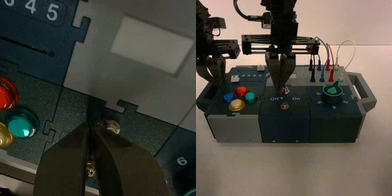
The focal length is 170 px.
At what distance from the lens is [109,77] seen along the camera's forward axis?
13.1cm

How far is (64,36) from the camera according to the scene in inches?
4.68

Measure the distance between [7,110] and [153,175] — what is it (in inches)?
5.20

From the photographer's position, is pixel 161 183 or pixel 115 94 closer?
pixel 161 183

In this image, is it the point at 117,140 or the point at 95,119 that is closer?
the point at 117,140

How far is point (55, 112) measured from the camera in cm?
14.7

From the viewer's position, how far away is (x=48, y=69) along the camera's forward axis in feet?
0.427

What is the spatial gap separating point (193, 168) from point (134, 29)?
0.134 meters

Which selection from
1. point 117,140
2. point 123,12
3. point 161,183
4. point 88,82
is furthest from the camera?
point 88,82

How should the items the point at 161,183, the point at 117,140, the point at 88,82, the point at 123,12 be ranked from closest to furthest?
the point at 161,183 < the point at 117,140 < the point at 123,12 < the point at 88,82

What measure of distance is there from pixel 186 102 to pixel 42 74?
0.363ft

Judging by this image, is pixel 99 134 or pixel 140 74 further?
pixel 140 74

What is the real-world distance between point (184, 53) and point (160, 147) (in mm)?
82

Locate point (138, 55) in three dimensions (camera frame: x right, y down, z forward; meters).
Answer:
(0.028, -0.029, 0.123)

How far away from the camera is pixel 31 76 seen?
13.3 centimetres

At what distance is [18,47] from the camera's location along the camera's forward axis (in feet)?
0.403

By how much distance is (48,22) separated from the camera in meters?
0.115

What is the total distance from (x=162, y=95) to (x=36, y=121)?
4.20 inches

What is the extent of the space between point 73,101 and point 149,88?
0.196ft

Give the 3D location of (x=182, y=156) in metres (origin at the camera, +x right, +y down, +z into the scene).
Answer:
(0.074, 0.052, 0.162)

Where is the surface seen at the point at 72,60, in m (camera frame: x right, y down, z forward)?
(-0.019, -0.027, 0.126)

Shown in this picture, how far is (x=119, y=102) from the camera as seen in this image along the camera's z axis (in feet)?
0.460

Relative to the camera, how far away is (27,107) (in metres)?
0.146
